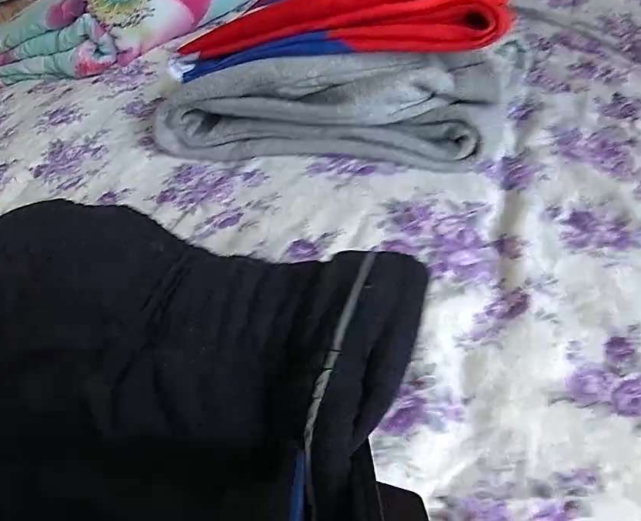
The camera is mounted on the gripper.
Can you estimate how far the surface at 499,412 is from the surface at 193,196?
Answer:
About 221 millimetres.
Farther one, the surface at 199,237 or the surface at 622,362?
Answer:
The surface at 199,237.
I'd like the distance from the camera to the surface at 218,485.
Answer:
About 131 millimetres.
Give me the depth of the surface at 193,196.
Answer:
About 295 millimetres.
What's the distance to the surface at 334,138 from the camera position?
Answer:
About 301 millimetres.
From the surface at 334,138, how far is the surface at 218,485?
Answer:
About 229 millimetres.
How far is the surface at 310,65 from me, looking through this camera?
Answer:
About 280 millimetres.
